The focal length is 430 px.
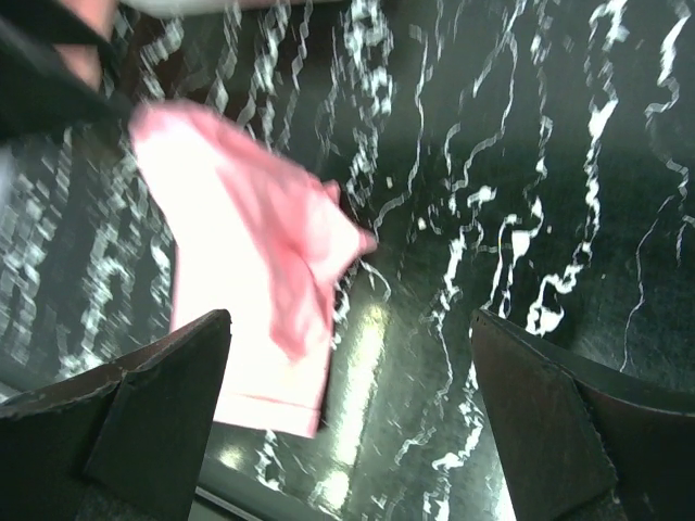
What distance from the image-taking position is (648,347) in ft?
0.942

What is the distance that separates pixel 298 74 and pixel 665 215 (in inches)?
13.63

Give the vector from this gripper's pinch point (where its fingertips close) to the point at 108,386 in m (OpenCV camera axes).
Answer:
(-0.046, 0.005, -0.067)

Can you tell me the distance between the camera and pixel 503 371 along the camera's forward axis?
0.387 ft

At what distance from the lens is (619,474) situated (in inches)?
2.63

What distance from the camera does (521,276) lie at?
0.325 metres

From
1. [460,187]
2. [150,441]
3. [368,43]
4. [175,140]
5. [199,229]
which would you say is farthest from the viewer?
[368,43]

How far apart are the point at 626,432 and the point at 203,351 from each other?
10.4 centimetres

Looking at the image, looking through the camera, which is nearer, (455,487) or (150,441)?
(150,441)

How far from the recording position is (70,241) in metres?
0.529

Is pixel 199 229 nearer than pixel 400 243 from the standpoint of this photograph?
Yes

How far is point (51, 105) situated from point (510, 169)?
1.016ft

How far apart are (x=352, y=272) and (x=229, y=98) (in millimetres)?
247

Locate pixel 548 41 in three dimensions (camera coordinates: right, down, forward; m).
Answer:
(0.160, -0.182, 0.342)

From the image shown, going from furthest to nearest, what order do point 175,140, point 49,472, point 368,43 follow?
point 368,43
point 175,140
point 49,472

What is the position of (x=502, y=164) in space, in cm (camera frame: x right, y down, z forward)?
(12.1, -8.1, 34.2)

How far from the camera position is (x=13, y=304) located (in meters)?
0.554

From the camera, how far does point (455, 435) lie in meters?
0.326

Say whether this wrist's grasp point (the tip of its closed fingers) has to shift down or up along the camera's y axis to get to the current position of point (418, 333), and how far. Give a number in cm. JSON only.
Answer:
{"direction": "down", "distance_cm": 3.7}

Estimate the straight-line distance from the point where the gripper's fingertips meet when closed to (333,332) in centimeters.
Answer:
23.2

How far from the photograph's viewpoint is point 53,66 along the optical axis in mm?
214

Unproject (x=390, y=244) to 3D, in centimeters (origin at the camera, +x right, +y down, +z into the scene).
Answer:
(3.3, -1.8, 36.8)

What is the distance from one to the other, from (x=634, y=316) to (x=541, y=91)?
186 millimetres

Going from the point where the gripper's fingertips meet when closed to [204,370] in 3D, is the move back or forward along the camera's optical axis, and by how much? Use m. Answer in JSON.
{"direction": "back", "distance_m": 0.024}

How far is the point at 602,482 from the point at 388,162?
335mm

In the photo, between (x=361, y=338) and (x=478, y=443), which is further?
(x=361, y=338)

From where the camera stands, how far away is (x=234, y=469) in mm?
396
